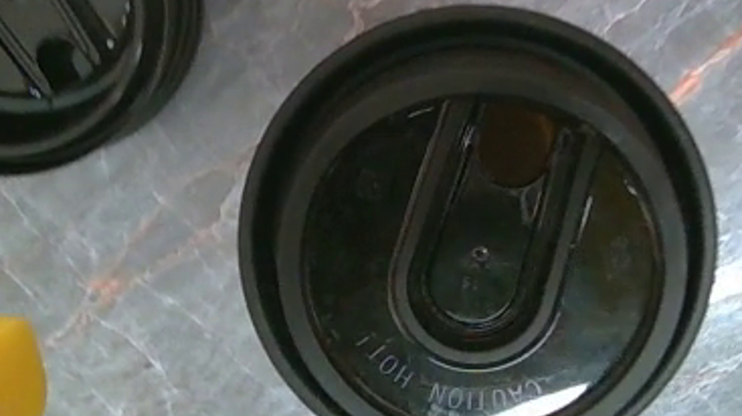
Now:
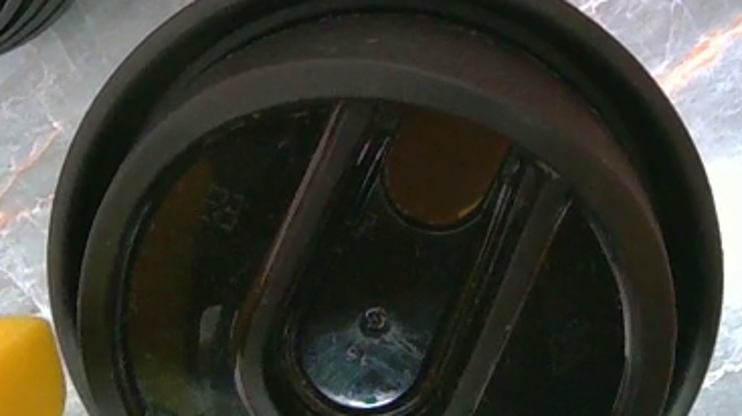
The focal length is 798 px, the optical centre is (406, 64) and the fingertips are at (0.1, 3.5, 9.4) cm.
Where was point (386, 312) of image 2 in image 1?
[486, 249]
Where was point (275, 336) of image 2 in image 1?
[413, 276]
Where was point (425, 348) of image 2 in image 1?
[517, 271]
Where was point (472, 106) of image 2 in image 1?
[536, 91]
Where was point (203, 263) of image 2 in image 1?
[360, 226]
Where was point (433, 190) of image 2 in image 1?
[509, 160]
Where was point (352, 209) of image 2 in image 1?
[456, 179]
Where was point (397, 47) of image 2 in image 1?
[479, 60]
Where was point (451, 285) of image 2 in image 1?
[529, 225]
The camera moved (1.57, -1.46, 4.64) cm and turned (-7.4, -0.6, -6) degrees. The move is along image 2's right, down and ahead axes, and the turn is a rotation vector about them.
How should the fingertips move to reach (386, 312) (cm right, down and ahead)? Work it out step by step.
Same point in image 1: (486, 249)
Lens distortion: small
With the camera's turn undone = (486, 249) rotated by (7.4, 0.6, 6) degrees = (479, 151)
Disparity in y = 151 - 312 = -161 px
Pixels from centre = 151 - 64 = 87 px
Depth = (focal length * move down - pixels from centre * move ahead) / disparity = (798 * (-1.46) - 87 * 4.64) / (-161) = (-1165.08 - 403.68) / (-161) = -1568.76 / (-161) = 9.7 cm
Right of the camera = (x - centre x) * depth / focal length = (386 - 406) * 9.7 / 798 = -0.2 cm
Down from the camera = (y - centre y) * depth / focal length = (312 - 64) * 9.7 / 798 = 3.0 cm
Offset = (right, down, depth) - fingertips = (-0.2, 3.0, 9.7) - (0.1, 3.5, 9.4) = (-0.3, -0.5, 0.3) cm
Would closing now pinch that exact spot? maybe
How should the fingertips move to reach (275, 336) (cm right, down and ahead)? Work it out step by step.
Same point in image 1: (413, 276)
Lens distortion: small
With the camera's turn undone = (413, 276) rotated by (7.4, 0.6, 6) degrees = (405, 169)
Disparity in y = 169 - 336 = -167 px
Pixels from centre = 169 - 64 = 105 px
Depth = (focal length * move down - pixels from centre * move ahead) / disparity = (798 * (-1.46) - 105 * 4.64) / (-167) = (-1165.08 - 487.2) / (-167) = -1652.28 / (-167) = 9.9 cm
Right of the camera = (x - centre x) * depth / focal length = (275 - 406) * 9.9 / 798 = -1.6 cm
Down from the camera = (y - centre y) * depth / focal length = (336 - 64) * 9.9 / 798 = 3.4 cm
Offset = (right, down, depth) - fingertips = (-1.6, 3.4, 9.9) - (0.1, 3.5, 9.4) = (-1.7, -0.1, 0.5) cm
Would closing now pinch that exact spot? maybe
